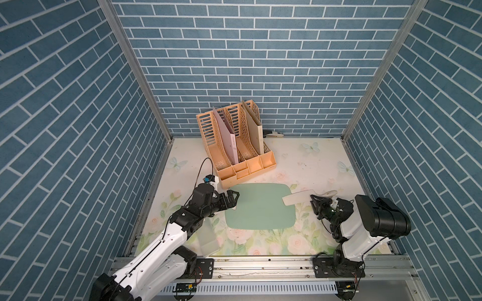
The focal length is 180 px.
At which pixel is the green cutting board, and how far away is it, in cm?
(258, 206), 92.7 cm
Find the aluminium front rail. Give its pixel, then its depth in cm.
(405, 267), 78.0 cm
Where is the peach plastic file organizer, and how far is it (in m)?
(232, 134), 0.824 m
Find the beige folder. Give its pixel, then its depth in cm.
(256, 127), 86.8 cm
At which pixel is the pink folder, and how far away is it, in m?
(228, 137), 0.834 m
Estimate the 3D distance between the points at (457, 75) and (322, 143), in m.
0.684
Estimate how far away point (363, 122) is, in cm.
109.1
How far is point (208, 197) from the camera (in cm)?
62.1
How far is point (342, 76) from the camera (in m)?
0.955
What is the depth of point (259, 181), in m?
1.025
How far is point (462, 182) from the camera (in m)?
0.581
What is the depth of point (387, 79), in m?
0.899
